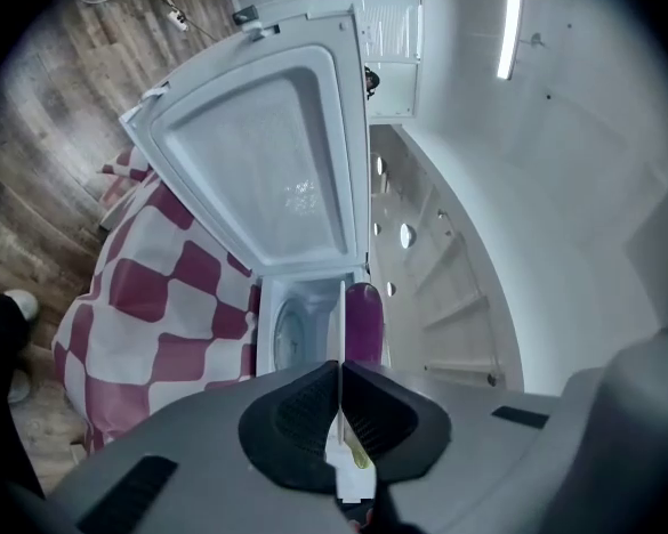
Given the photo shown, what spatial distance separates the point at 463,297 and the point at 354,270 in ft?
13.696

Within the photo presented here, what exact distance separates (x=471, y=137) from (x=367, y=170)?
13.159 feet

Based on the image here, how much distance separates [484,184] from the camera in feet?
5.313

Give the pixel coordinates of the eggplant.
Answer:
(364, 323)

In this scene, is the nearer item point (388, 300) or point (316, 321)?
point (316, 321)

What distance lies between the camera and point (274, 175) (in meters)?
0.177

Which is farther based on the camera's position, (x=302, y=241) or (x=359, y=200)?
(x=302, y=241)

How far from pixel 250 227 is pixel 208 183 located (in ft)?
0.291

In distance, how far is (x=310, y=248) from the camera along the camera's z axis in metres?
0.300

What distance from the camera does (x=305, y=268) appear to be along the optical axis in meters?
0.353

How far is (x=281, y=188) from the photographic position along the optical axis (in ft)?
0.638

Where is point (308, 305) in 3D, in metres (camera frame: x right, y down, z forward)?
(-0.085, 0.129, 0.569)

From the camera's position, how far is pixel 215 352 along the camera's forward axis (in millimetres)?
221

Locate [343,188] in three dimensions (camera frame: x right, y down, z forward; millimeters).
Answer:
(11, -93, 196)

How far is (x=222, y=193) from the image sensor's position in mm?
187

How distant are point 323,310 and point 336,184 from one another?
1.486ft

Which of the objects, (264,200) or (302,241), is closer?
(264,200)

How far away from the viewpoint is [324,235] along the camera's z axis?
27.2 centimetres
